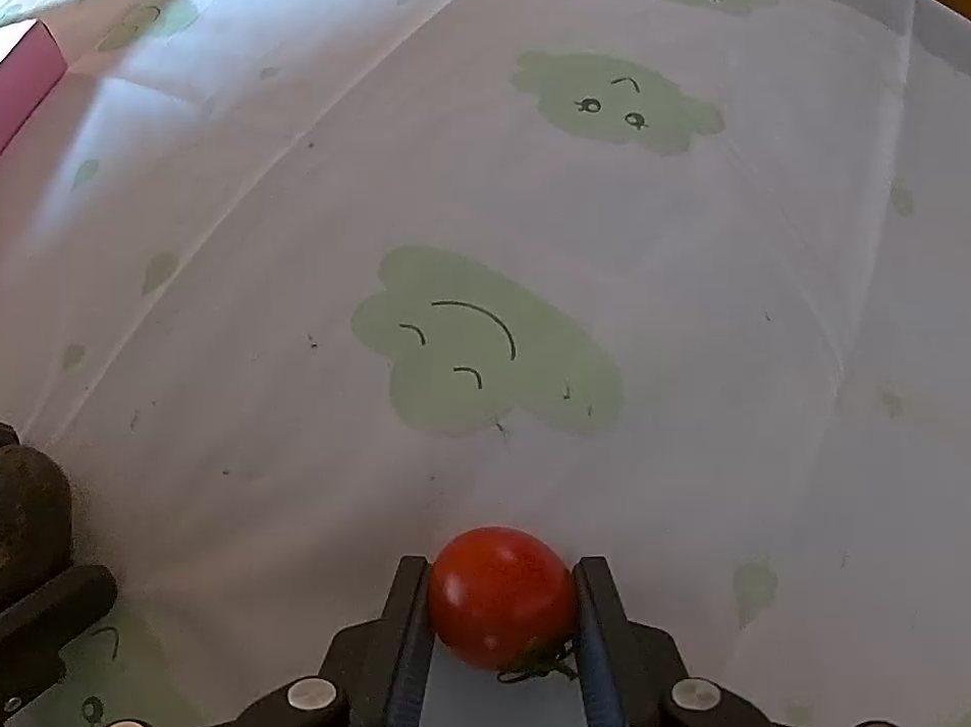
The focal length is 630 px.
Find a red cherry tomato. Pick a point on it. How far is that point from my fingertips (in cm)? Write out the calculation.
Where the fingertips would meet: pixel (506, 580), depth: about 12.9 cm
Red cherry tomato: pixel (500, 591), depth: about 10.3 cm
Forward = object depth - fingertip depth = 10.3 - 12.9 = -2.6 cm
Right of the fingertips: about -0.1 cm
Down from the fingertips: about -0.5 cm
Total distance = sqrt(forward^2 + right^2 + down^2) = sqrt((-2.6)^2 + (-0.1)^2 + (-0.5)^2) = 2.6 cm
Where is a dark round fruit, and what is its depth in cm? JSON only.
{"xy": [2, 522], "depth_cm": 10.4}
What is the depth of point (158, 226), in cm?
16.1
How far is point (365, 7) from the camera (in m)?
0.199
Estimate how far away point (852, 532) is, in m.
0.125
